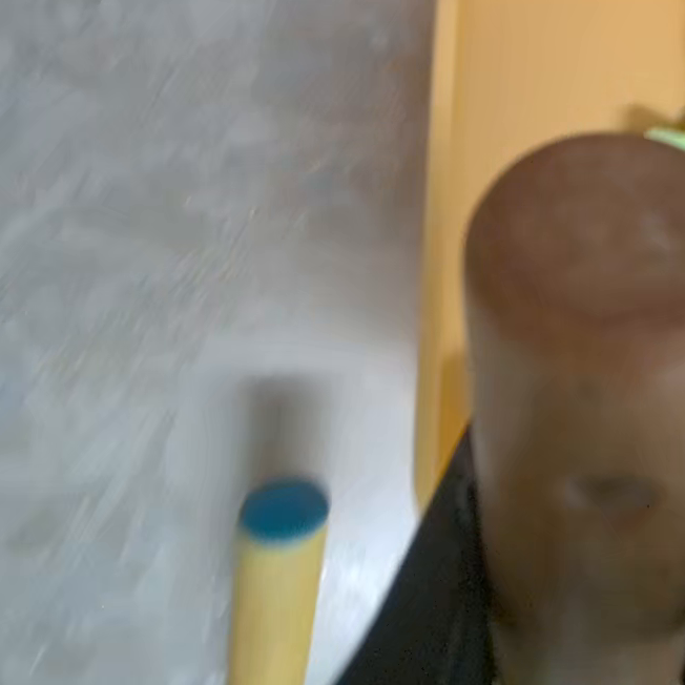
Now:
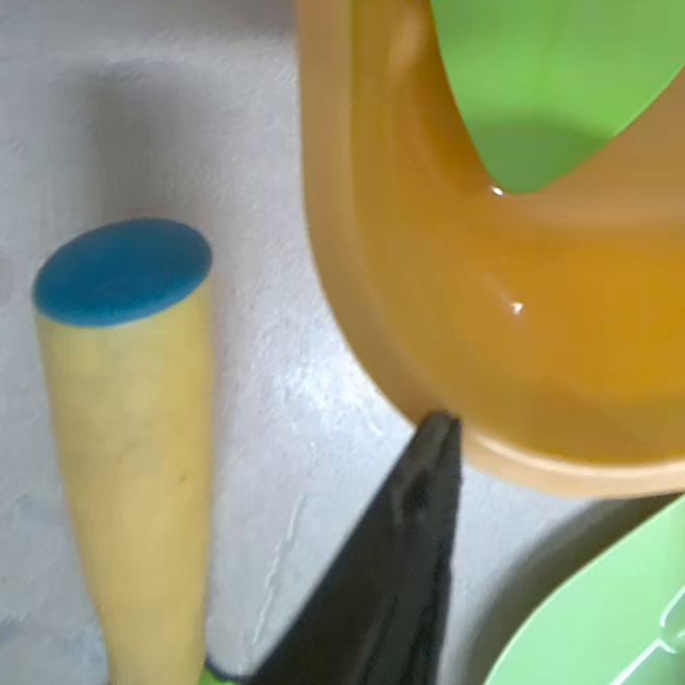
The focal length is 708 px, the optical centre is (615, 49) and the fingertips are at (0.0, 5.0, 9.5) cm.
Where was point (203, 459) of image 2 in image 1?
[305, 641]
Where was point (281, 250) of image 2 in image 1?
[356, 482]
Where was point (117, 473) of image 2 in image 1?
[267, 644]
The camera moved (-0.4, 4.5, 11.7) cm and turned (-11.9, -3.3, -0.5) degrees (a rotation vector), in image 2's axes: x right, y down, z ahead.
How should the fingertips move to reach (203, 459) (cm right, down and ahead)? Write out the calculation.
Same point in image 1: (305, 641)
Lens distortion: small
Corrected for the turn = (305, 641) rotated by (11.9, 3.3, 0.5) degrees = (385, 414)
Shift in x = 385 - 203 = 182 px
Pixels from centre = 385 - 615 = -230 px
Depth = (focal length · move right - pixels from centre · move ahead) / shift = (708 · (-0.4) - (-230) · 11.7) / 182 = (-283.2 - (-2691)) / 182 = 2407.8 / 182 = 13.2 cm
Right of the camera ≈ -7.7 cm
Down from the camera ≈ 7.2 cm
From the fingertips = (right, down, depth) - fingertips = (-7.7, 7.2, 13.2) - (0.0, 5.0, 9.5) = (-7.7, 2.2, 3.7) cm
If I closed now, would that point be between the fingertips? no
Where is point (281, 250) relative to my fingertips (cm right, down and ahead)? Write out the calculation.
Same point in image 1: (356, 482)
Lens distortion: small
Corrected for the turn = (356, 482) rotated by (11.9, 3.3, 0.5) degrees = (420, 293)
Shift in x = 420 - 281 = 139 px
Pixels from centre = 420 - 615 = -195 px
Depth = (focal length · move right - pixels from centre · move ahead) / shift = (708 · (-0.4) - (-195) · 11.7) / 139 = (-283.2 - (-2281.5)) / 139 = 1998.3 / 139 = 14.4 cm
Right of the camera ≈ -6.8 cm
Down from the camera ≈ 3.8 cm
From the fingertips = (right, down, depth) - fingertips = (-6.8, 3.8, 14.4) - (0.0, 5.0, 9.5) = (-6.8, -1.2, 4.9) cm
If I closed now, would that point be between the fingertips? no
